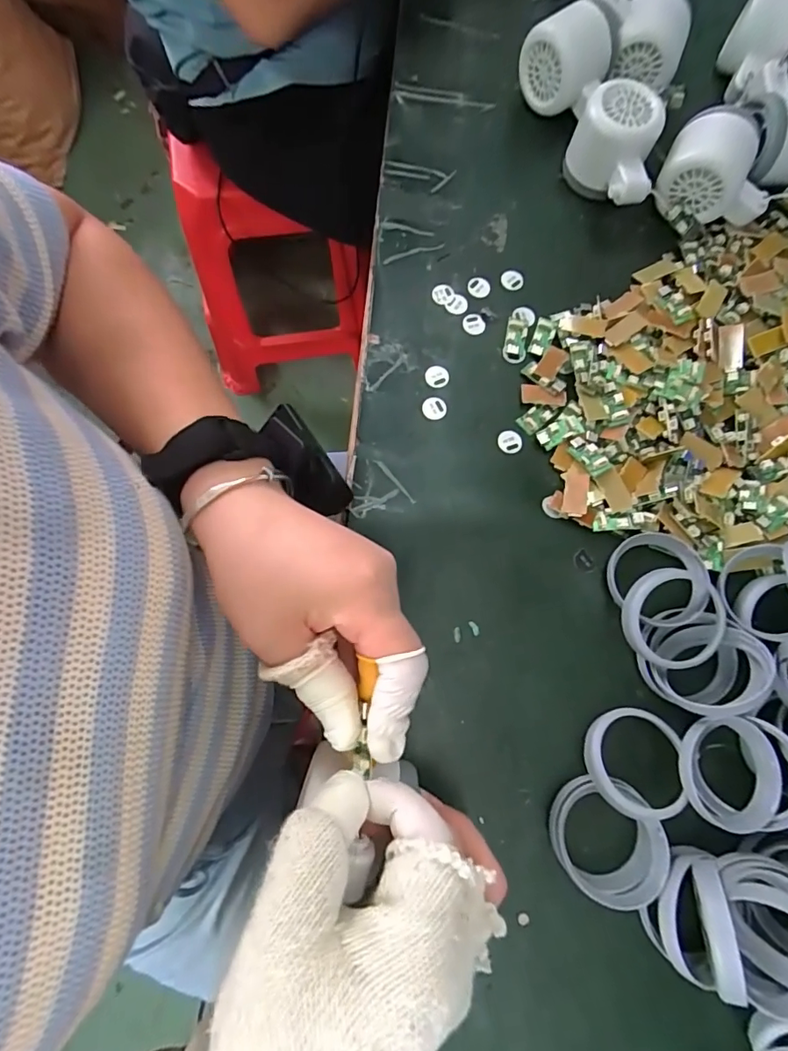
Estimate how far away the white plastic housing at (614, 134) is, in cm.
39.0
